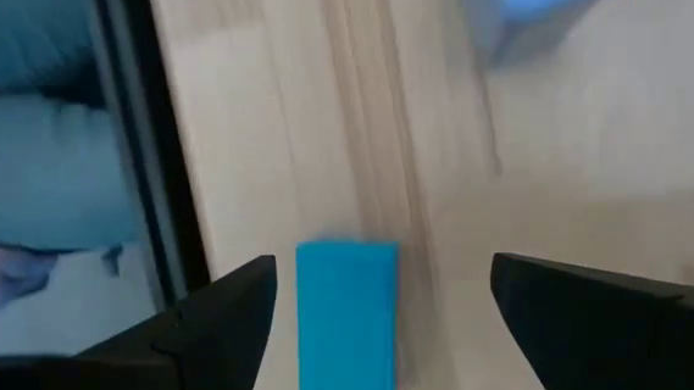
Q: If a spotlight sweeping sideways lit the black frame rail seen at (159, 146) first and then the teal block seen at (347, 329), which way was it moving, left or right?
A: right
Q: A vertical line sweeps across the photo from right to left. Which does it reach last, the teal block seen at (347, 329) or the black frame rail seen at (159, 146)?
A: the black frame rail
